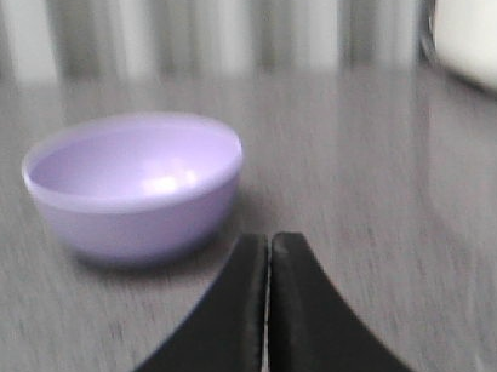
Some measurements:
- How wide does the bowl measure (centimeters)? Reply in plain English.
- The bowl is roughly 11.6 cm across.
